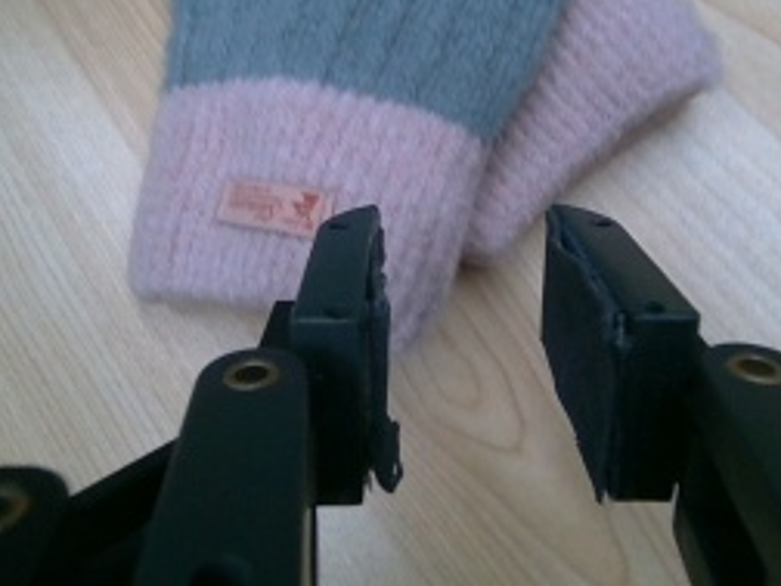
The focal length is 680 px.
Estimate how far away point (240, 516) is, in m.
0.05
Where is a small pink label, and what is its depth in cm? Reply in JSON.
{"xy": [274, 206], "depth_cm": 15.2}
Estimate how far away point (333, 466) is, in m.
0.07
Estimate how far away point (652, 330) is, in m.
0.07
